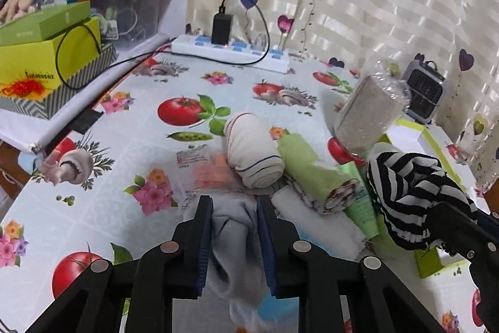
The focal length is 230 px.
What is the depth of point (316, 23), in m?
0.50
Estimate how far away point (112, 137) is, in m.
0.27
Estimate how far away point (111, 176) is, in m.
0.22
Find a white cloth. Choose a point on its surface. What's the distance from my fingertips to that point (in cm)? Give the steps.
Where the fingertips would meet: pixel (232, 203), depth ≈ 13.1 cm
White cloth: pixel (252, 156), depth ≈ 21.5 cm
Forward = object depth - fingertip depth = 21.5 - 13.1 = 8.4 cm
Right of the fingertips ≈ 1.9 cm
Down from the fingertips ≈ -2.2 cm
Distance = sqrt(forward^2 + right^2 + down^2) = sqrt(8.4^2 + 1.9^2 + (-2.2)^2) = 8.9 cm
